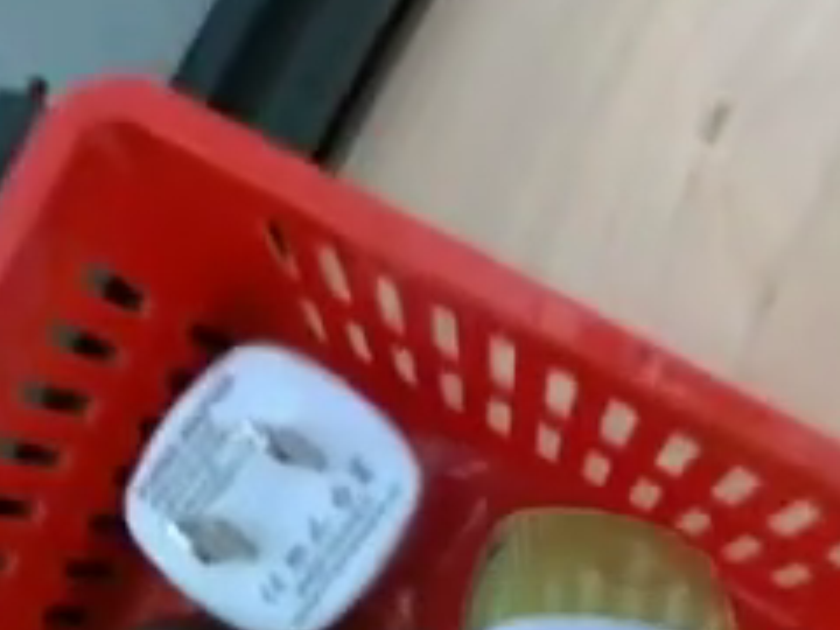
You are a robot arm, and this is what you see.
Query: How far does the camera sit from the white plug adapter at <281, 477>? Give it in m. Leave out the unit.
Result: 0.12
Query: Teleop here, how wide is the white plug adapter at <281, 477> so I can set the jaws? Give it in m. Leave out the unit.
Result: 0.03
